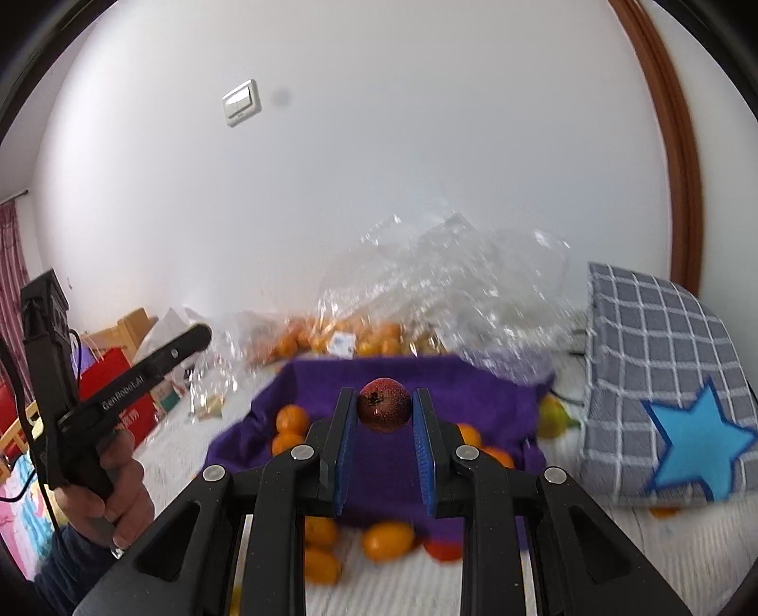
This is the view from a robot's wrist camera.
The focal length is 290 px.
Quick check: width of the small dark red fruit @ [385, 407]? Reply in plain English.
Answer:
About 0.9 in, judging by the image.
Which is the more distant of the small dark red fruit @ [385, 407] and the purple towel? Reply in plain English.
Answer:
My answer is the purple towel.
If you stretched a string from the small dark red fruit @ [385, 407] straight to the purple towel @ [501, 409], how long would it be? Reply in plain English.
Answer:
It comes to 8.7 in.
